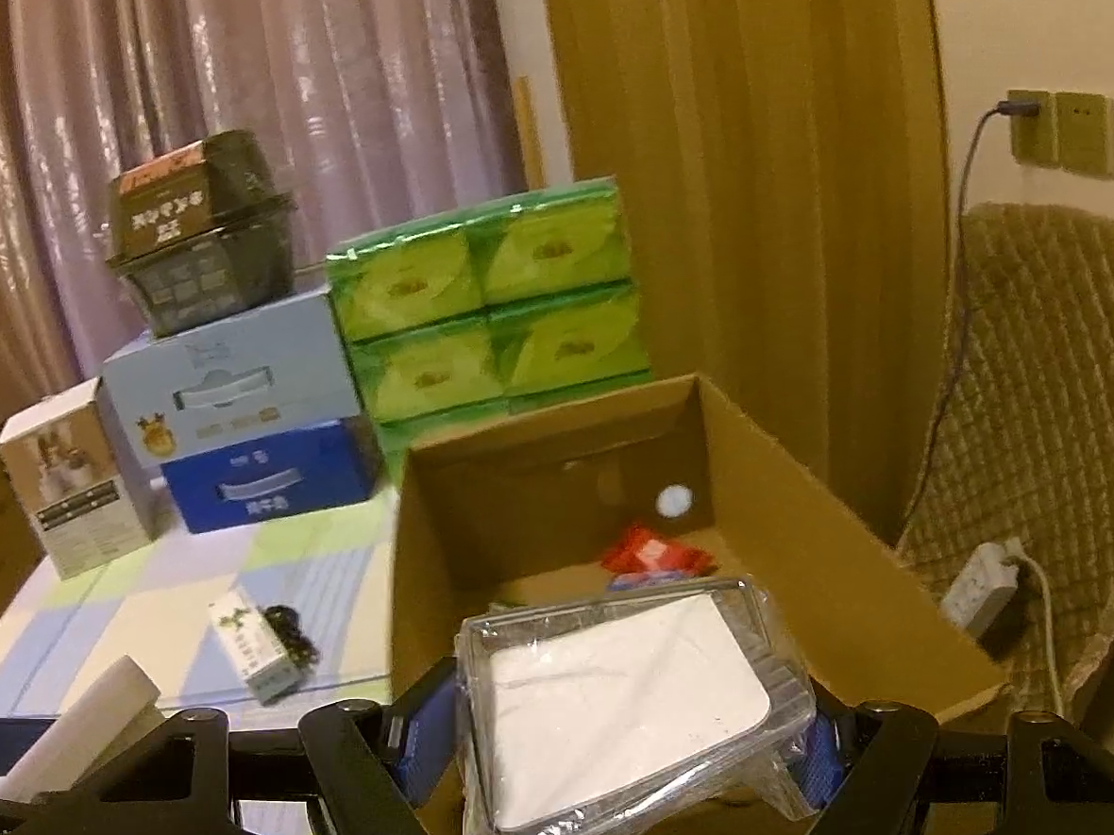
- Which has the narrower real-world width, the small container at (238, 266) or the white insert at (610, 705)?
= white insert
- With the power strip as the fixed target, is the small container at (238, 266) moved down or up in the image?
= down
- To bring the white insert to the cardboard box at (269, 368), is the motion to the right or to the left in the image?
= left
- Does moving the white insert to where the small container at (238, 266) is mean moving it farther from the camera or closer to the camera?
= farther
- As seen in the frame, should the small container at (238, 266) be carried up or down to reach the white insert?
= down
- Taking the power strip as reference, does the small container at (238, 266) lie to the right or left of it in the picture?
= left
